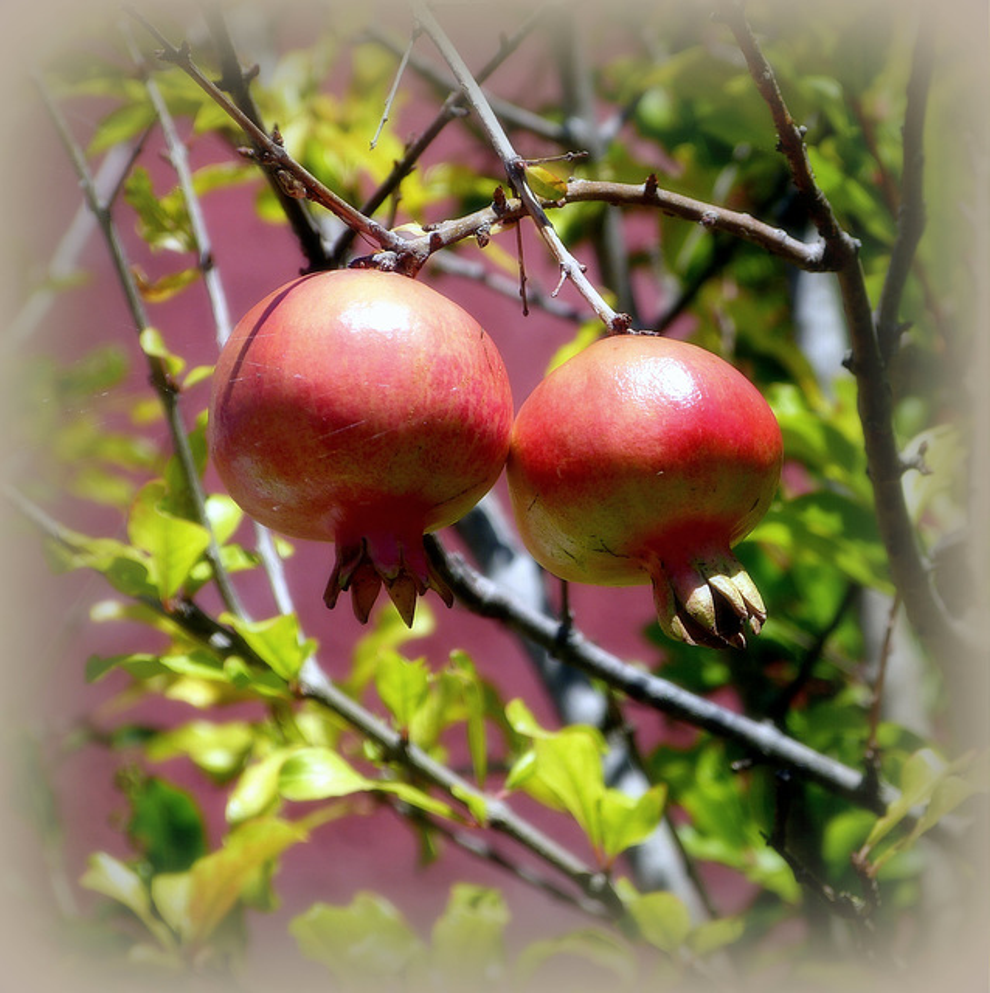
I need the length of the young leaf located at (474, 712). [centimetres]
It comes to about 4.6 cm.

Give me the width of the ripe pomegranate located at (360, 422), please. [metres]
About 0.087 m.

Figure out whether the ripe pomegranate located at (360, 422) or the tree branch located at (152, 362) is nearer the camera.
The ripe pomegranate is nearer the lens.

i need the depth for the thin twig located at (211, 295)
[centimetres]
The depth is 49.2 cm.

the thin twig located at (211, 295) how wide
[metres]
About 0.005 m.

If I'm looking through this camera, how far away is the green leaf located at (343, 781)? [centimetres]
Depth: 46.4 cm.

